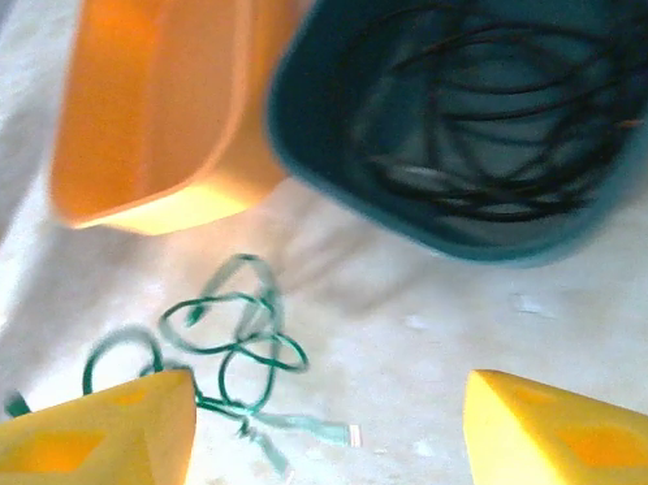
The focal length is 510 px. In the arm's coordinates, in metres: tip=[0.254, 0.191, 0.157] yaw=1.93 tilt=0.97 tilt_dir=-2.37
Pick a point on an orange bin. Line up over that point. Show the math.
Orange bin: at (186, 25)
Spot straight below the gripper: (508, 408)
Error right in the image ~ -0.208 m
Error up in the image ~ 0.289 m
Image right, in the arm's axes = (cos(yaw), sin(yaw)) = (cos(1.93), sin(1.93)) = (-0.352, 0.936)
Image up, in the arm's axes = (-sin(yaw), cos(yaw)) = (-0.936, -0.352)
Move = error right * image right + error up * image up = -0.208 * (-0.352, 0.936) + 0.289 * (-0.936, -0.352) = (-0.197, -0.296) m
Goal = tip + move = (0.254, 0.191) + (-0.197, -0.296) = (0.057, -0.105) m
Length of the move = sqrt((-0.197)**2 + (-0.296)**2) = 0.356 m
Already lined up (within 0.02 m)? 0.356 >= 0.02, so no
